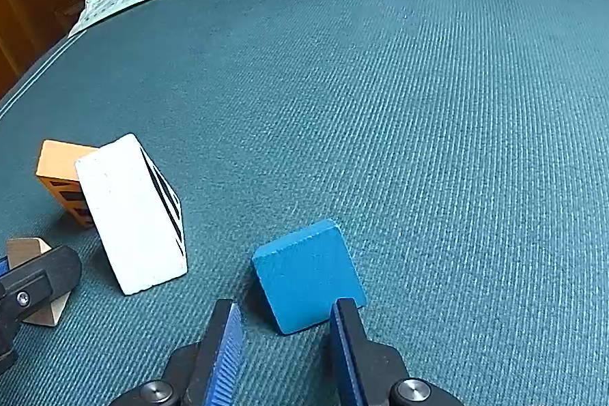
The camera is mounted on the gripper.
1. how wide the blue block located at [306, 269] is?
2.9 cm
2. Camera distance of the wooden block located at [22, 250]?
15.6 cm
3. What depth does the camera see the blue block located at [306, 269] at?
12.9 cm
